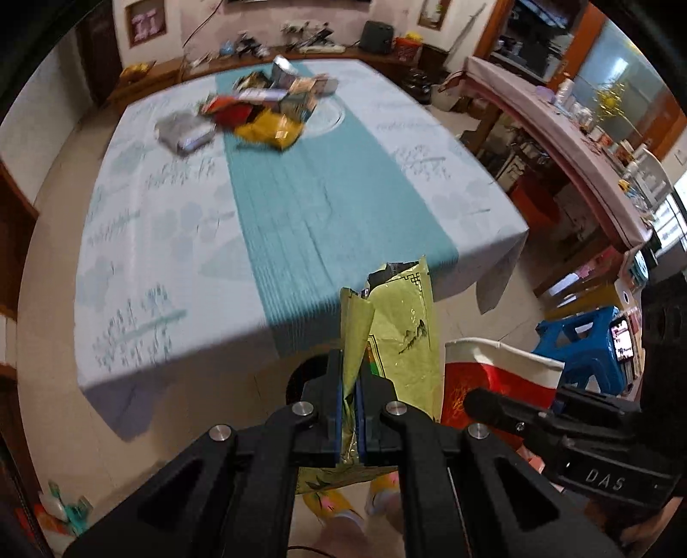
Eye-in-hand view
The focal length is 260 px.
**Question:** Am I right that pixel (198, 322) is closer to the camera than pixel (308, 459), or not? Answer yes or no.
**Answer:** No

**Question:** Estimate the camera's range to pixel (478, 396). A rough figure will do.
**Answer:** Maybe 127 millimeters.

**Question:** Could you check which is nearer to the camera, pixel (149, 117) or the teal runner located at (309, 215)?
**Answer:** That's the teal runner located at (309, 215).

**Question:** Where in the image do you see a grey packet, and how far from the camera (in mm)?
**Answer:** (185, 131), 302 millimeters

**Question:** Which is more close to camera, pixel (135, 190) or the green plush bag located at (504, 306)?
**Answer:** I can't find the green plush bag in this picture.

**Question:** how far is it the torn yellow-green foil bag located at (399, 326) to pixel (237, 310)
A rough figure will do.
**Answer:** It's about 159 millimeters.

